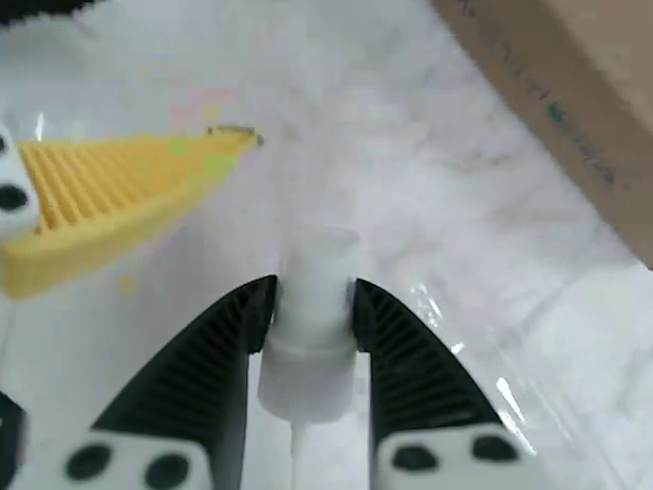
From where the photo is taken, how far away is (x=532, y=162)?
0.569 ft

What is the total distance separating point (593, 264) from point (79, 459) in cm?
16.8

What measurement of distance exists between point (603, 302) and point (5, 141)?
18.3cm

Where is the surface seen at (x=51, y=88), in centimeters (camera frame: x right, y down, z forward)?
(-10.5, -6.0, 18.5)

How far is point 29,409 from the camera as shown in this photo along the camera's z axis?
0.609 ft

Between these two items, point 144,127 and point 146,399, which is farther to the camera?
point 144,127

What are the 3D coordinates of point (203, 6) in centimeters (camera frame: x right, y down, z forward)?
(-4.6, -8.9, 18.0)

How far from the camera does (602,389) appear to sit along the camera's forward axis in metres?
0.172

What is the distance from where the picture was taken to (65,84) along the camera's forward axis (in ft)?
0.607

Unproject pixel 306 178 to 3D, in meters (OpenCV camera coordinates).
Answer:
(-0.007, -0.025, 0.178)

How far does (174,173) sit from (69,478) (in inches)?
2.74

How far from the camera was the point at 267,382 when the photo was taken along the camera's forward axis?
132mm

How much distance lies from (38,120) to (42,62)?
2.2 cm

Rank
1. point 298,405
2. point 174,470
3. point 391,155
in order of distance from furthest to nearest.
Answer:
point 391,155 > point 298,405 > point 174,470

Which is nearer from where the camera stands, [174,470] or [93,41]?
[174,470]

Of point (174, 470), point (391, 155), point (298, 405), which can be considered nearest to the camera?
point (174, 470)

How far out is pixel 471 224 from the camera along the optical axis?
17.5 centimetres

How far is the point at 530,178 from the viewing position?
17.3 cm

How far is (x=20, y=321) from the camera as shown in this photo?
0.186 meters

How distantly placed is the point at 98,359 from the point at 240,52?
0.416 feet

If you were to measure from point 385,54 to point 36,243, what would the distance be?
0.134m

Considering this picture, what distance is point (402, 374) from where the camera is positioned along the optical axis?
0.099m

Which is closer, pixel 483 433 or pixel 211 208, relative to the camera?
pixel 483 433
